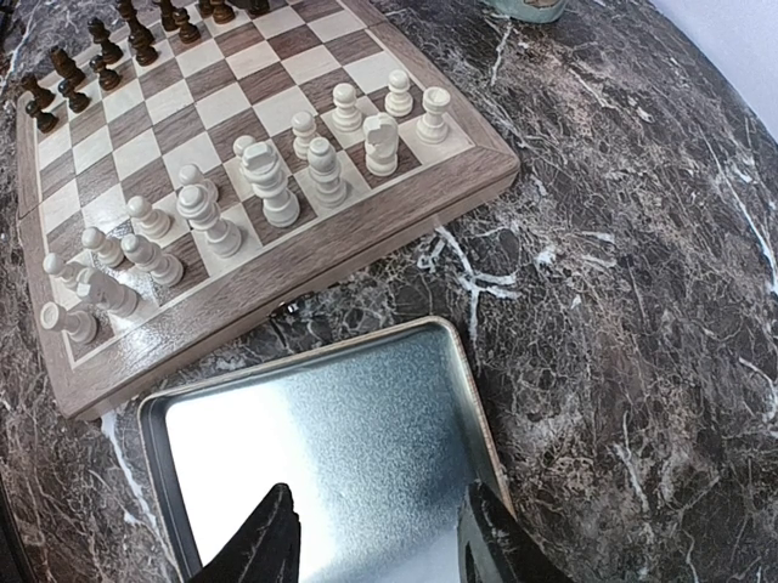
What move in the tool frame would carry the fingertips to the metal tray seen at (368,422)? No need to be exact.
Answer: 0.01 meters left; 0.05 meters down; 0.09 meters forward
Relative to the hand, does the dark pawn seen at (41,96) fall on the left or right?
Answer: Left
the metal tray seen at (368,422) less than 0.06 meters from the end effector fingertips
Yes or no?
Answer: No
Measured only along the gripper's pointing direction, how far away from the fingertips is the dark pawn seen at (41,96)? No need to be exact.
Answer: 0.20 meters
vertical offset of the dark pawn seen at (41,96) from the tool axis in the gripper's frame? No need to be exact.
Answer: 0.13 meters up
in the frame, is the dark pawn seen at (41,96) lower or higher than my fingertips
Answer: Higher
